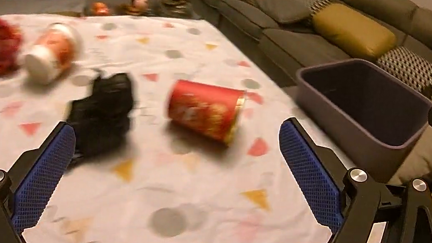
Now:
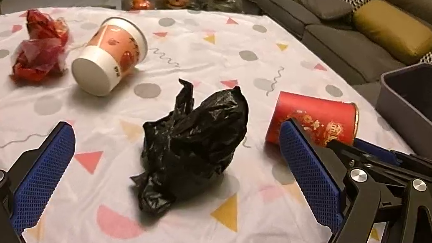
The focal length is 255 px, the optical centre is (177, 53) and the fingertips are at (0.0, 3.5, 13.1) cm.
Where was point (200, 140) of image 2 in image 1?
[98, 108]
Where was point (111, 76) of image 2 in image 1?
[50, 68]
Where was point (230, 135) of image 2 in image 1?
[120, 106]
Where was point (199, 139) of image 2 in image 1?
[97, 108]
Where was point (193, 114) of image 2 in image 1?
[95, 90]
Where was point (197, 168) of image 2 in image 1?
[98, 130]
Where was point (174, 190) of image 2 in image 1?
[84, 148]
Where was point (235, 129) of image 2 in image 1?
[122, 101]
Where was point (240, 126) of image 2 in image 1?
[127, 99]
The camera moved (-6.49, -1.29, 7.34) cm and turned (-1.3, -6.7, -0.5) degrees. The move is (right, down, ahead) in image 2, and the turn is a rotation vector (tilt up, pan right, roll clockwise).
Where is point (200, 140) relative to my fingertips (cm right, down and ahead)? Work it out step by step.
Match in image 1: (98, 108)
Lens distortion: too large to triangulate
Depth: about 17.0 cm
Right of the camera: about 1.6 cm
Down from the camera: about 6.1 cm
From the fingertips = (right, down, depth) - fingertips = (1.6, 6.1, 17.0) - (0.0, 3.5, 13.1) = (1.6, 2.6, 3.9) cm
Would closing now pinch that exact spot? no
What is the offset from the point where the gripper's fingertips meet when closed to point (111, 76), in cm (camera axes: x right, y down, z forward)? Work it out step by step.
Match in image 1: (50, 68)
Lens distortion: too large to triangulate
Depth: about 26.0 cm
Right of the camera: about -6.9 cm
Down from the camera: about 2.5 cm
From the fingertips = (right, down, depth) - fingertips = (-6.9, 2.5, 26.0) - (0.0, 3.5, 13.1) = (-6.9, -1.0, 12.9) cm
Would closing now pinch that exact spot? no
